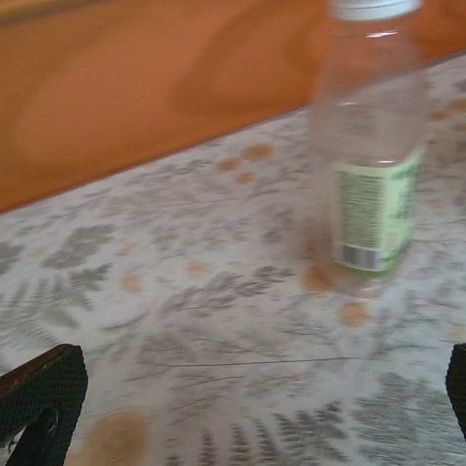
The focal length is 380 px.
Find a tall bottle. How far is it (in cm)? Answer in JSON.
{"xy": [369, 107], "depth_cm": 18.3}
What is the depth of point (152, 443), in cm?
22.4
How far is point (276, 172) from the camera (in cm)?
41.7
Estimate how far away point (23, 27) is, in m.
0.387
